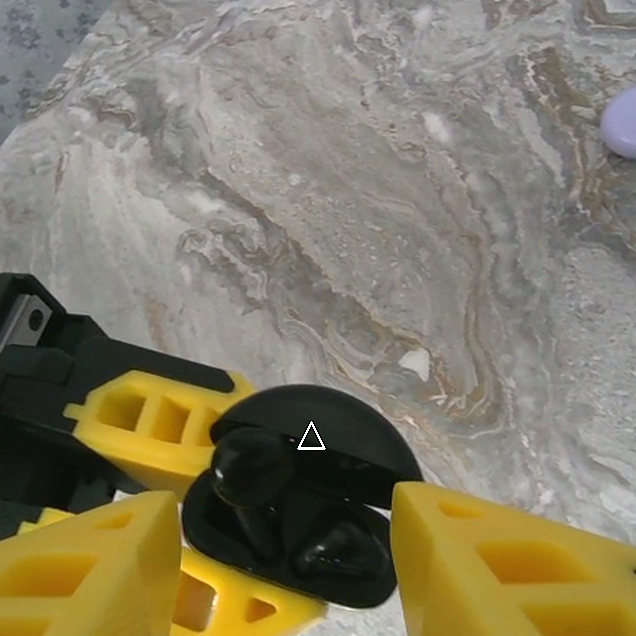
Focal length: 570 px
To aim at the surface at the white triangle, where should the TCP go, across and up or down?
Right 6 millimetres and up 1 millimetre.
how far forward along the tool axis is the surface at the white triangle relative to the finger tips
19 millimetres.
